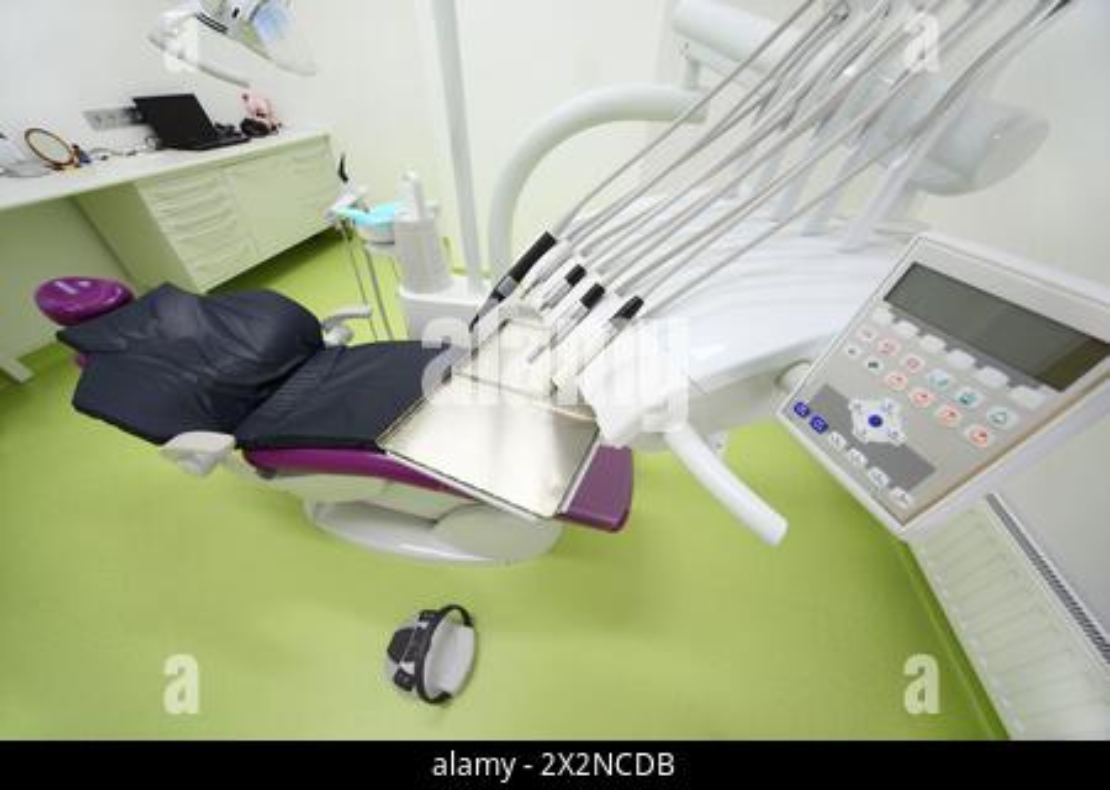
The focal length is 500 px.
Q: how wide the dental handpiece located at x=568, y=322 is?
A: approximately 0.02 metres
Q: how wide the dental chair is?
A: approximately 0.51 metres
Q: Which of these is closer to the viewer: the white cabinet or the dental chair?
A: the dental chair
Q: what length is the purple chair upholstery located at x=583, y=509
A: approximately 1.64 metres
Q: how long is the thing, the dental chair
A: approximately 1.67 metres
